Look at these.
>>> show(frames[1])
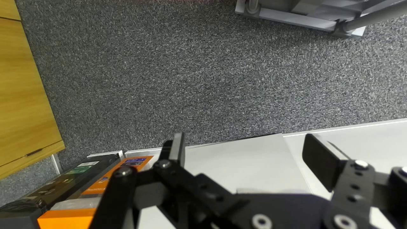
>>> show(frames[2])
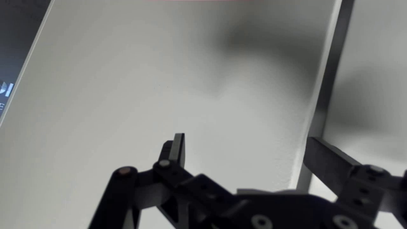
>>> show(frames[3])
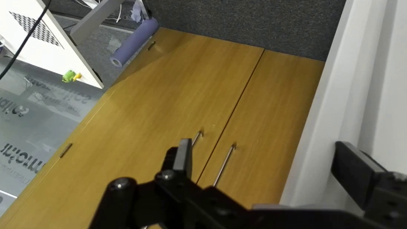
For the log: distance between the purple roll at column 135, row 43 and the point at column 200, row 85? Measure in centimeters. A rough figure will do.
68 centimetres.
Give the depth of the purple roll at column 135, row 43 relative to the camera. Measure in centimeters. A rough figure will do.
197 centimetres.
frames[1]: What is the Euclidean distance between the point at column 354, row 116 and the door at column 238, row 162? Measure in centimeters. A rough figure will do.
69 centimetres.
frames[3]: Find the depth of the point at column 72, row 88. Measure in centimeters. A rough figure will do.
211 centimetres.
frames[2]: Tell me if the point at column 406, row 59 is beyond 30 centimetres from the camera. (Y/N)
N.
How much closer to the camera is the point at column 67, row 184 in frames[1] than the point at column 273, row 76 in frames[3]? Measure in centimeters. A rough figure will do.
54 centimetres.
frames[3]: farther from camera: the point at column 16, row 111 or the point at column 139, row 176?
The point at column 16, row 111.
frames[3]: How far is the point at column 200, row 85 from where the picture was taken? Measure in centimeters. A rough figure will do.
170 centimetres.
